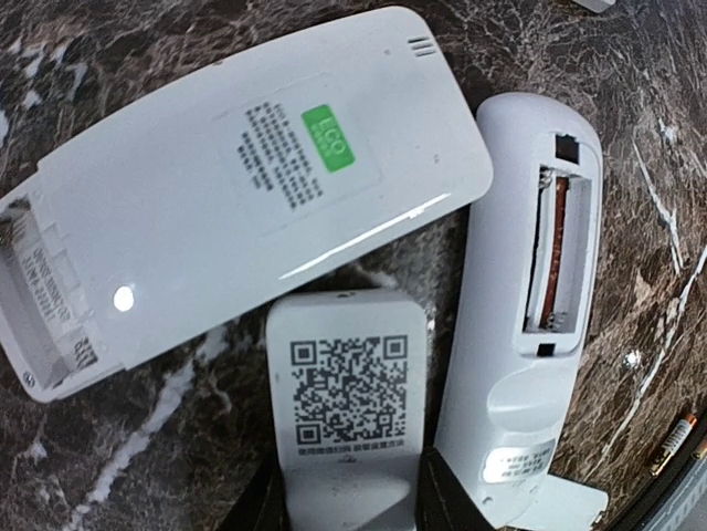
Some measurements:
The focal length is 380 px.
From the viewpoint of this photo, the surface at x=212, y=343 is 9 cm away.
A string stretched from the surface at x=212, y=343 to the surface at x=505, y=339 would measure 8 cm.
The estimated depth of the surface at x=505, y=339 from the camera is 9 cm.
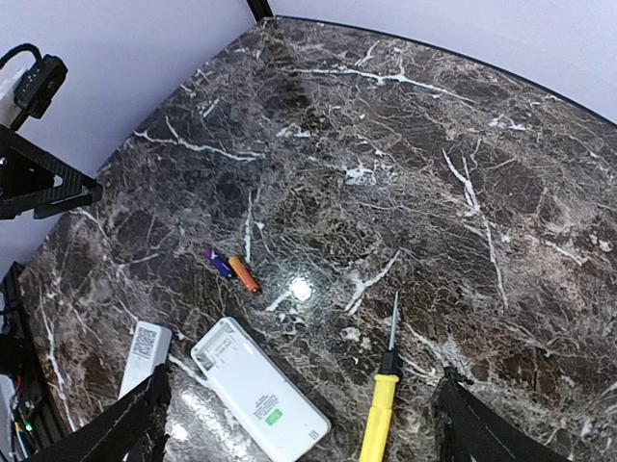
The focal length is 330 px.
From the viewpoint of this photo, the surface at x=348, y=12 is 47 cm away.
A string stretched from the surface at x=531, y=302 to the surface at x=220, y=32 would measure 67 cm.
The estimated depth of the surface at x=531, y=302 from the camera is 22 cm.
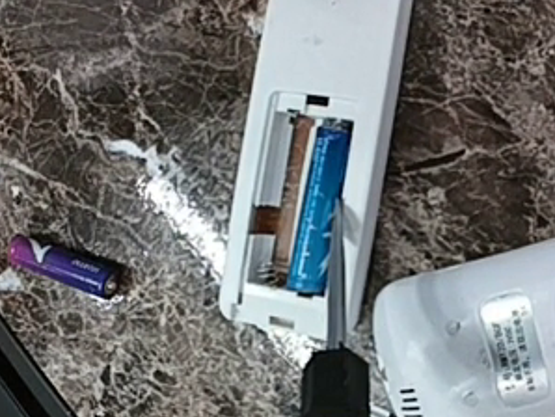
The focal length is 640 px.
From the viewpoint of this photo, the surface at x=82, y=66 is 21 cm away.
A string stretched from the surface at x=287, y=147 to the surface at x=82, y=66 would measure 9 cm.
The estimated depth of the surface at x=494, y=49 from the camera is 16 cm.
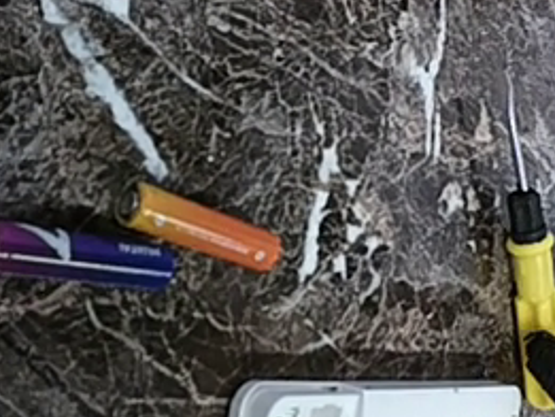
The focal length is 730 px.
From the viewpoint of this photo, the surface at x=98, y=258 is 14 cm away.
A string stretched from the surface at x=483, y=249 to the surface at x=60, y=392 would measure 18 cm.
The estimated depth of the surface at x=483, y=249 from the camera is 27 cm.
